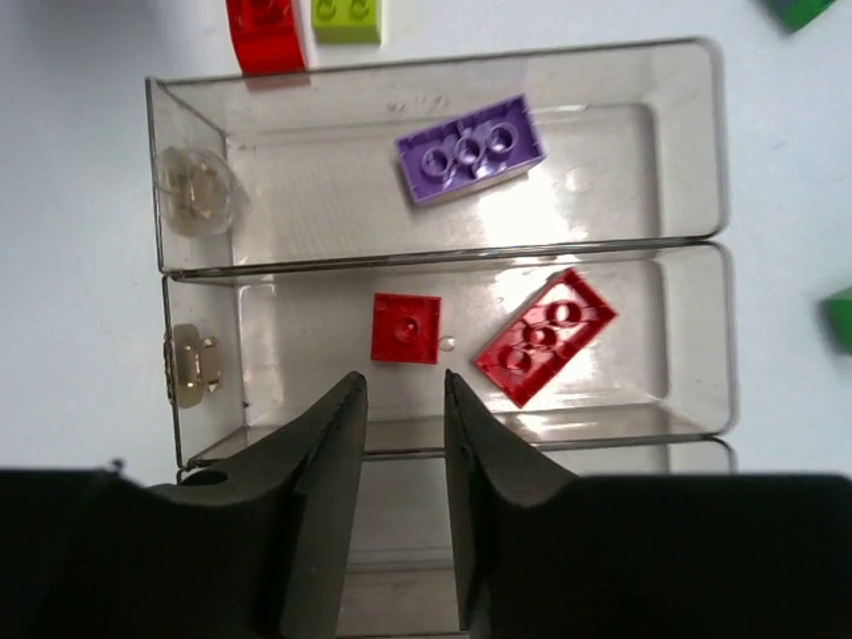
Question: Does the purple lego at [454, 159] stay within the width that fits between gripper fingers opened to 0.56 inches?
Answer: Nope.

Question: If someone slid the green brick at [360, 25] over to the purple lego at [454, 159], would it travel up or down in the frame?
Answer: Down.

